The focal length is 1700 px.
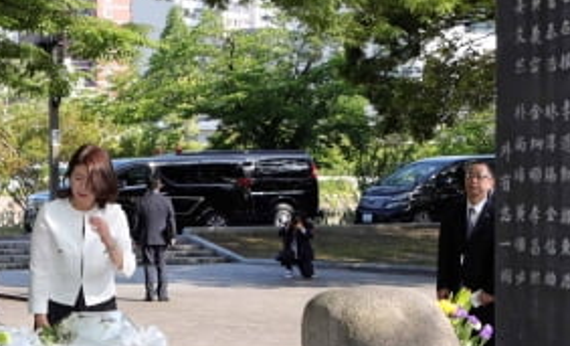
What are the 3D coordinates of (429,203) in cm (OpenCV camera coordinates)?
(322, 68, 3817)

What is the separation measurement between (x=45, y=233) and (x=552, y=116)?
3972 millimetres

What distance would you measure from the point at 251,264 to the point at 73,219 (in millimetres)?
22385

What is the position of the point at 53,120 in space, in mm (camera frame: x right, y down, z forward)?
(-3671, -836, 26879)

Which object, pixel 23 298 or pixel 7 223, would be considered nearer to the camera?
pixel 23 298

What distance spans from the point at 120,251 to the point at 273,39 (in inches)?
1656

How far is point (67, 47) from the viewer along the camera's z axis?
635 inches

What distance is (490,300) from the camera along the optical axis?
9152mm

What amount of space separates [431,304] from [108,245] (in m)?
2.24

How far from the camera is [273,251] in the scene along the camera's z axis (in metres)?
32.6

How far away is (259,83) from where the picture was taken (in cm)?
4828

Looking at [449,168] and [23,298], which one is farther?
[449,168]

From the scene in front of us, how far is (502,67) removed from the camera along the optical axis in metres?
5.18

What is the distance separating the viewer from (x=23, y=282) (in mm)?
26506

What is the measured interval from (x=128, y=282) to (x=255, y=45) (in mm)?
24430

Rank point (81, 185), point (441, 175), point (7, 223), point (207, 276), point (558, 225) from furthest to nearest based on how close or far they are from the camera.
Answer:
point (7, 223) > point (441, 175) > point (207, 276) > point (81, 185) > point (558, 225)

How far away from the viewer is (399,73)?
32.6m

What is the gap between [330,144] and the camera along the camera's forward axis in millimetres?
49032

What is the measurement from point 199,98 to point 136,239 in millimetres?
26708

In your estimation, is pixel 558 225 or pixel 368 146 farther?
pixel 368 146

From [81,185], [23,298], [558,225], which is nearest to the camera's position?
[558,225]

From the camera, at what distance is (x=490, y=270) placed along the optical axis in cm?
945

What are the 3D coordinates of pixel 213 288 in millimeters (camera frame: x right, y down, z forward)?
(-1082, 1739, 25600)
